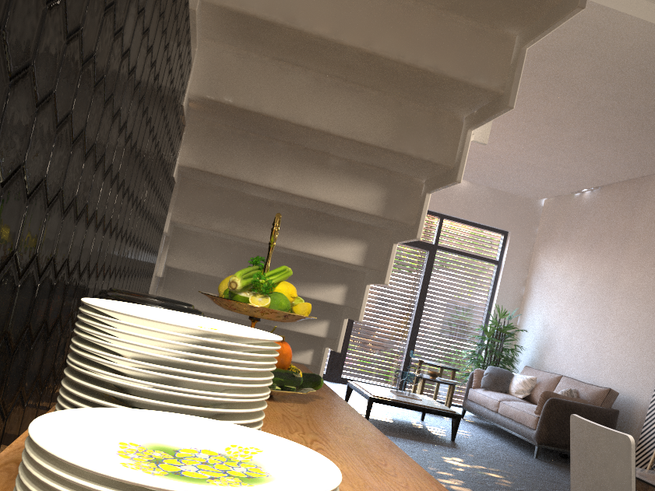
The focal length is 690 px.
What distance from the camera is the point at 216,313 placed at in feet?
10.6

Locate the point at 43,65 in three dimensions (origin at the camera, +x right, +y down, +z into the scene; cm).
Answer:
(-24, -15, 59)

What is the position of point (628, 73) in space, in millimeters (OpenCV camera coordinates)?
(2367, -1350, 5424)

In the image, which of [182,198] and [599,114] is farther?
[599,114]

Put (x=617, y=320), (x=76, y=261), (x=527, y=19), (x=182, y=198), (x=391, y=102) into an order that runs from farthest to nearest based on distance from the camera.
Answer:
(x=617, y=320), (x=182, y=198), (x=391, y=102), (x=527, y=19), (x=76, y=261)

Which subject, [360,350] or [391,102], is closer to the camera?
[391,102]

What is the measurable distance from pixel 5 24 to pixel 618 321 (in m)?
8.69

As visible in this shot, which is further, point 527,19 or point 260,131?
point 260,131

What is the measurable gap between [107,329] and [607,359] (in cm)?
852

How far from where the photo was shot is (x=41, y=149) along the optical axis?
0.65 meters

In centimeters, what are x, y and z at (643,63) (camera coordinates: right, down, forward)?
(238, -137, 519)

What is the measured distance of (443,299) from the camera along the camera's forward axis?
35.5 feet

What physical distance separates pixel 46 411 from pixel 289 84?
4.63ft

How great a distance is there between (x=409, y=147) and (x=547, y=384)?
7.24 meters

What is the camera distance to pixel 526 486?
222 inches

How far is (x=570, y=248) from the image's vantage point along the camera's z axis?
32.2 feet

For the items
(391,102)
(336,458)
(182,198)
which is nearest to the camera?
(336,458)

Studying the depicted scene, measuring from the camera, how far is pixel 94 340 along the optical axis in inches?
26.6

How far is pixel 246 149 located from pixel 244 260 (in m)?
0.69

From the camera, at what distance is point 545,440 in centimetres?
726

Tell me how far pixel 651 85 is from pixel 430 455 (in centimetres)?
364

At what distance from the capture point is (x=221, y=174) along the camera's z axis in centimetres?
239

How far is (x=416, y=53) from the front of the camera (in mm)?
1913
